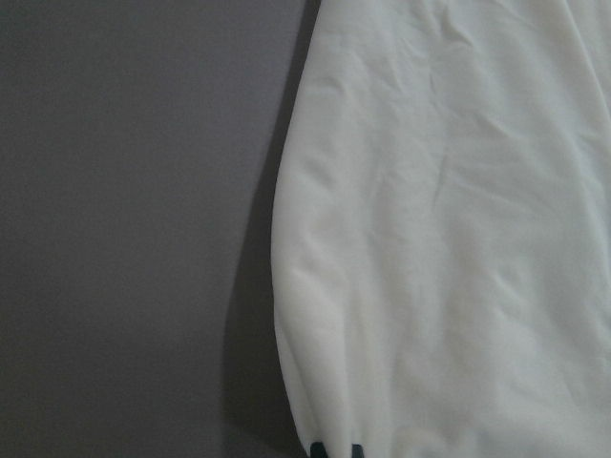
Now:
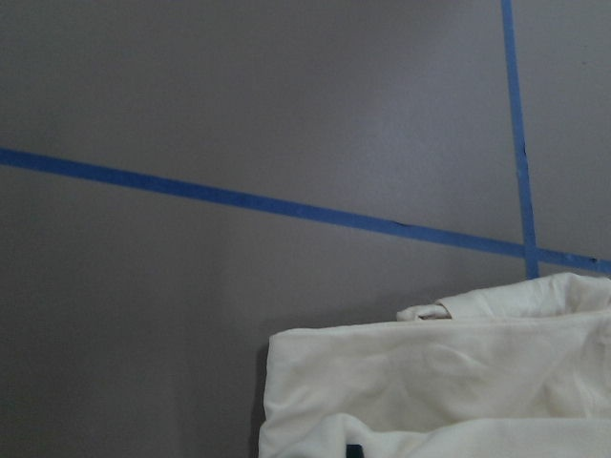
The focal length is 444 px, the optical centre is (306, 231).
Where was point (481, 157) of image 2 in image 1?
out of view
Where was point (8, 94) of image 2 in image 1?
out of view
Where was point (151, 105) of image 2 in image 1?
out of view
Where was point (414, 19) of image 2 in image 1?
out of view
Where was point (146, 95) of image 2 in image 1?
out of view
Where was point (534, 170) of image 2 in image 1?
out of view
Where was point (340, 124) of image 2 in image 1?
out of view
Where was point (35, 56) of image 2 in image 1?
out of view
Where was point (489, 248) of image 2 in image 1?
out of view
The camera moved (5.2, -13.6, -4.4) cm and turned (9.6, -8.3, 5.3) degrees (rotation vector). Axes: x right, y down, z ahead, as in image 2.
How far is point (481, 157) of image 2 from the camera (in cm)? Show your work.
Match in image 1: out of view, so can't triangulate
Depth ≈ 33.1 cm
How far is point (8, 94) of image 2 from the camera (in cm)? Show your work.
Match in image 1: out of view, so can't triangulate
Depth ≈ 27.0 cm
